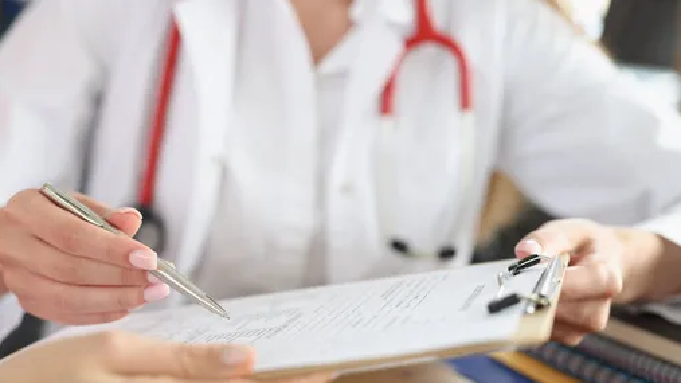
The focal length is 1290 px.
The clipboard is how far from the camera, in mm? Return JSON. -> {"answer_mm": 746}
